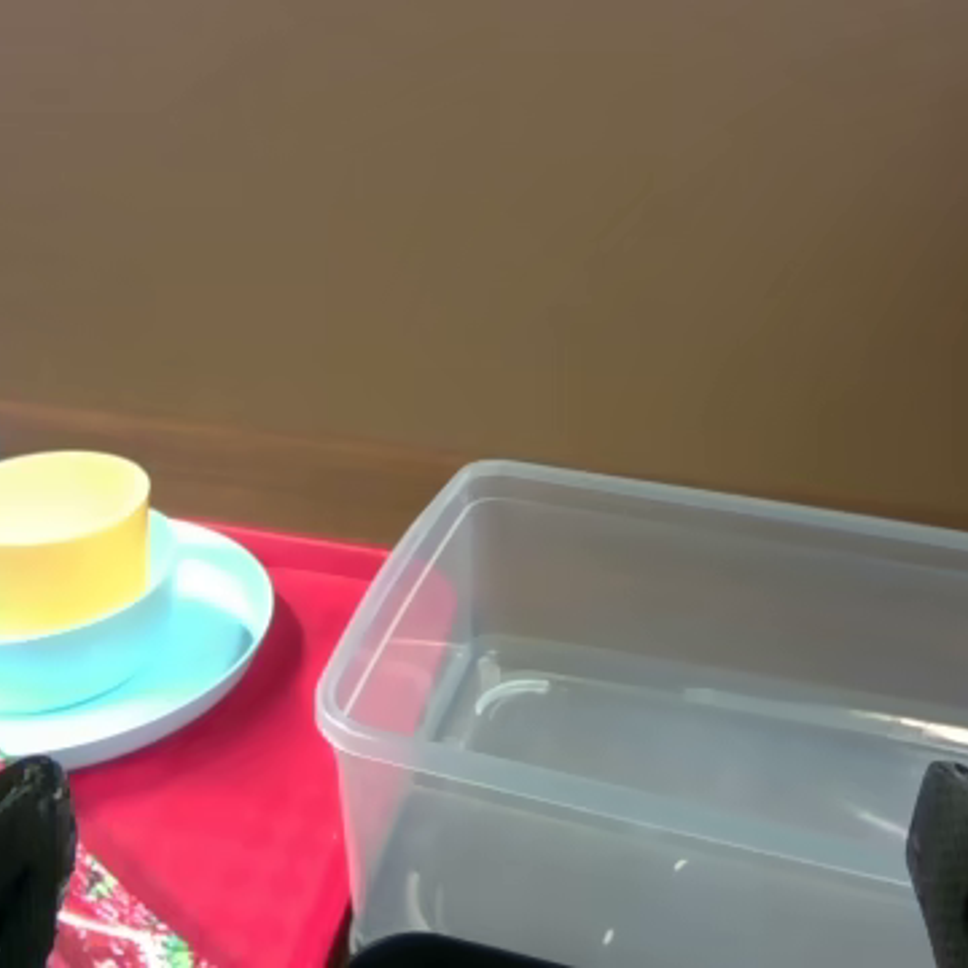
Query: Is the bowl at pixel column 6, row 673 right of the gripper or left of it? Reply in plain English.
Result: To grasp the bowl at pixel column 6, row 673, the jaws have to slide left.
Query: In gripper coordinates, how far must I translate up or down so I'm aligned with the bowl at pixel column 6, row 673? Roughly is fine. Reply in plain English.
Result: In the gripper frame, the vertical correction needed to align with the bowl at pixel column 6, row 673 is 13 cm down.
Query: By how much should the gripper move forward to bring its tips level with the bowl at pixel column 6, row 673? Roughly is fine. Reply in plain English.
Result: Counting only the direction the gripper points, the bowl at pixel column 6, row 673 is ahead of the jaw tips by 19 cm.
